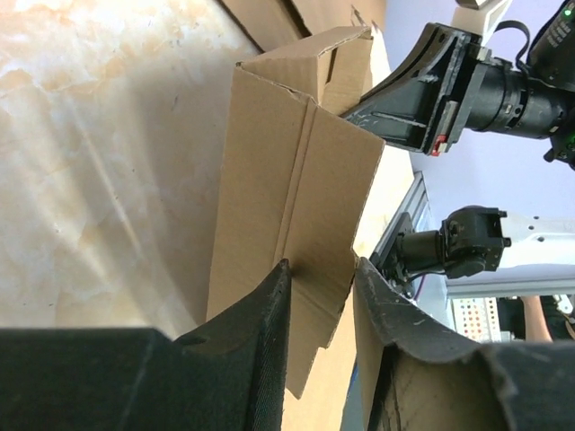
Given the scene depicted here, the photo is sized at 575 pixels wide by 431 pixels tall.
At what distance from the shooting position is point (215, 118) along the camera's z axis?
0.889 feet

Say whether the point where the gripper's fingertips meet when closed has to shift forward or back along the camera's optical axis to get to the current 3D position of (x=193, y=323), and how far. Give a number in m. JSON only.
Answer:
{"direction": "forward", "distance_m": 0.082}

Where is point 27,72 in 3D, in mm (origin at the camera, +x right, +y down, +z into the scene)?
(-108, -60, 172)

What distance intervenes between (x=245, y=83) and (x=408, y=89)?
218mm

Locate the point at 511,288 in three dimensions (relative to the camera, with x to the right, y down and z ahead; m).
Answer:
(0.495, 0.162, 0.810)

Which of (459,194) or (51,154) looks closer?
(51,154)

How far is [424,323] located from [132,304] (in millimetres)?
159

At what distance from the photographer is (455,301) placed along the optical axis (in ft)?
3.15

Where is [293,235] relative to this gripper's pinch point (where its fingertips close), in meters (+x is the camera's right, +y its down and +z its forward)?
(-0.012, -0.012, -0.003)

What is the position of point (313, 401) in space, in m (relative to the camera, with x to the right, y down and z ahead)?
(0.022, 0.158, 0.326)

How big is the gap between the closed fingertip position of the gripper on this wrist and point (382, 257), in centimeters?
40.2

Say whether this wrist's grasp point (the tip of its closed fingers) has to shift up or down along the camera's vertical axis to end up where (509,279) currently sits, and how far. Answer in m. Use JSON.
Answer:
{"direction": "down", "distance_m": 0.123}

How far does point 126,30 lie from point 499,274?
85.4 centimetres

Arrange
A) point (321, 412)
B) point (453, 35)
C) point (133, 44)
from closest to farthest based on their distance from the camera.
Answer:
1. point (133, 44)
2. point (453, 35)
3. point (321, 412)

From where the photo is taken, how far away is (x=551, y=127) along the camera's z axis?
33.3 centimetres

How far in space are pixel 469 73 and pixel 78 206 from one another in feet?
0.94

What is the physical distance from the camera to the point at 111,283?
191 mm

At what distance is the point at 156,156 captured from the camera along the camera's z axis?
224mm

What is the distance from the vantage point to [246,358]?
0.06m

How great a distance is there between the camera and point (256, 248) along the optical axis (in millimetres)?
162

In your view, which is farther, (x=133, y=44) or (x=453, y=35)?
(x=453, y=35)

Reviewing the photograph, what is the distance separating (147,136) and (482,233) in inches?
17.05

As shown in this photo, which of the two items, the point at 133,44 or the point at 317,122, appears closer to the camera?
the point at 317,122

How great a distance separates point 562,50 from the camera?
284mm

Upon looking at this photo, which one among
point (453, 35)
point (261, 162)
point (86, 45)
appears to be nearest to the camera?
point (261, 162)

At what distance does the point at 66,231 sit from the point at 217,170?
10.9 cm

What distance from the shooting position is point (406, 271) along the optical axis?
561 mm
